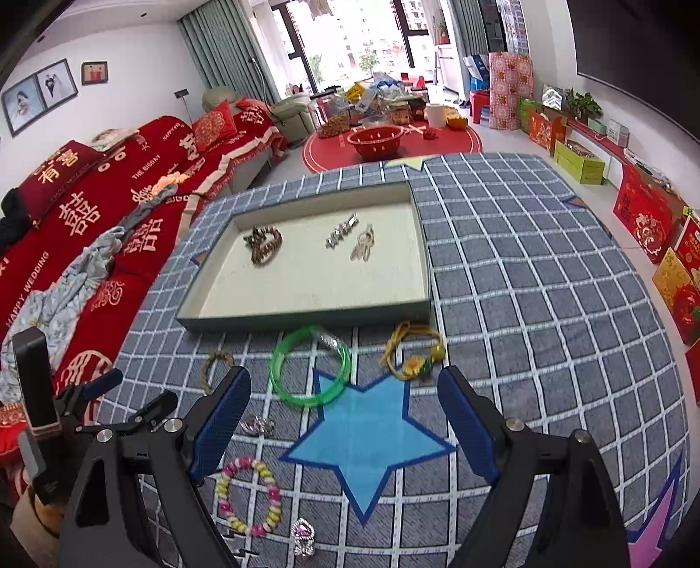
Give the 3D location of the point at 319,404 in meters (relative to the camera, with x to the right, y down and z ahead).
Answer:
(-0.019, 0.088, 0.211)

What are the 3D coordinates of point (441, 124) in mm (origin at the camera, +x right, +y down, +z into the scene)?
(385, -677, 836)

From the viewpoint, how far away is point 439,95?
2.958 meters

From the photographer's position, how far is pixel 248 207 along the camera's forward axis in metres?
0.493

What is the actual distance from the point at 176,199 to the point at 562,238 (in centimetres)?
138.9

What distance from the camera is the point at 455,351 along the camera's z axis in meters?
0.211

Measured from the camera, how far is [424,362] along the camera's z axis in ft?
0.669

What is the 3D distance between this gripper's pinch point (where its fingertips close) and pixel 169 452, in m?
0.089

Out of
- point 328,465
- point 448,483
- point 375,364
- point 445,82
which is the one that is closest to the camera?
point 448,483

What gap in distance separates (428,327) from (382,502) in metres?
0.152

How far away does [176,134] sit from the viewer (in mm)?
1573

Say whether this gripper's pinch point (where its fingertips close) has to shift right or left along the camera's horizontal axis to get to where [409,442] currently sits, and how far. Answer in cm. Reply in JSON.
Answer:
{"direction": "right", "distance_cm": 4.8}

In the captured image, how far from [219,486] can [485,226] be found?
0.400 meters

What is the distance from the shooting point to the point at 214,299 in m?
0.333

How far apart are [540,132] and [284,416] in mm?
2425

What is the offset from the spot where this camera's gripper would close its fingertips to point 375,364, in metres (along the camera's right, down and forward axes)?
(0.027, 0.020, 0.095)

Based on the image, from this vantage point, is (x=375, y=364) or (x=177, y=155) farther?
(x=177, y=155)

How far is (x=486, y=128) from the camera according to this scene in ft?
5.984

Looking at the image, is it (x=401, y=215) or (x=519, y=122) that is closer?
(x=401, y=215)

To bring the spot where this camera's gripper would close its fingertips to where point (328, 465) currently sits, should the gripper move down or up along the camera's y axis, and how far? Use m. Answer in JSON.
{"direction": "down", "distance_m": 0.092}

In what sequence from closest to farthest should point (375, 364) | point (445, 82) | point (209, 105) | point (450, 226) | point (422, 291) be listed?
point (375, 364) < point (422, 291) < point (450, 226) < point (209, 105) < point (445, 82)

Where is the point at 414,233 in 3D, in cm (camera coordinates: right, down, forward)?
(8.8, -8.0, 31.3)

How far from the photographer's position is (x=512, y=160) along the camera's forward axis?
1.248 feet

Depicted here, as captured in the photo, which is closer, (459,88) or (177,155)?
(177,155)

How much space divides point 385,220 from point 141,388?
40.2cm

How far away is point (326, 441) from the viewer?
192mm

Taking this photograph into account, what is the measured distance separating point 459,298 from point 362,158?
70.3 centimetres
